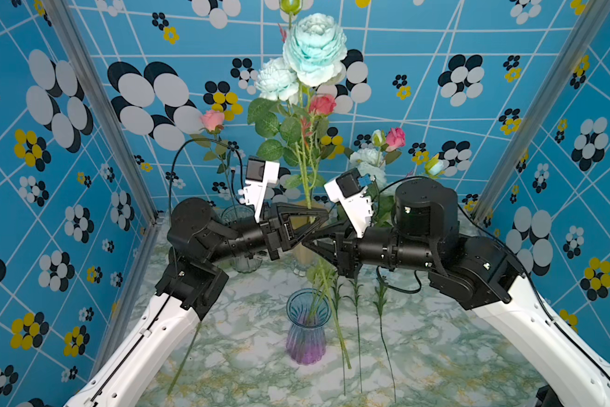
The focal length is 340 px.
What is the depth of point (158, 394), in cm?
84.6
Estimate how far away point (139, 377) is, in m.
0.428
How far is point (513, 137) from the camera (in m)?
1.022
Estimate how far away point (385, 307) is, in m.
1.000
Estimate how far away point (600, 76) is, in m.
0.771
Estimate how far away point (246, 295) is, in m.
1.020
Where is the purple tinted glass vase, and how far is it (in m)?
(306, 343), 0.910 m
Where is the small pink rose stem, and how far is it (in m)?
(395, 138), 0.788 m
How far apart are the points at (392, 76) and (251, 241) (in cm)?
66.9
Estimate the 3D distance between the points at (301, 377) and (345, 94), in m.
0.762
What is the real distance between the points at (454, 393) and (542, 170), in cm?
65.7
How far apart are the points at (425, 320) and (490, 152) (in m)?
0.566
